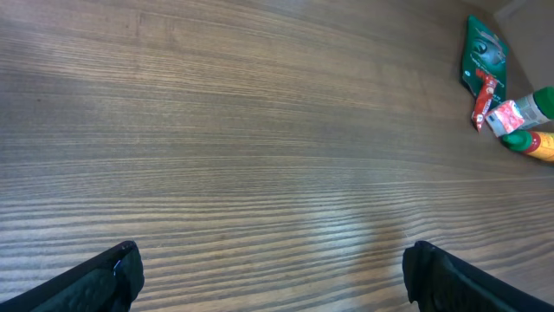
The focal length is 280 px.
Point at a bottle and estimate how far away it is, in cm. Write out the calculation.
Location: (531, 143)
Opposite edges: (527, 153), (530, 131)
Size in the image = √((530 − 527)² + (153 − 131)²) = 22 px
True size ≈ 4.4 cm
Distance = focal length × true size / size in the image = 280 × 4.4 / 22 = 56.0 cm
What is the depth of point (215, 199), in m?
0.284
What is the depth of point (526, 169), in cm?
56.5
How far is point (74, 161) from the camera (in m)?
0.244
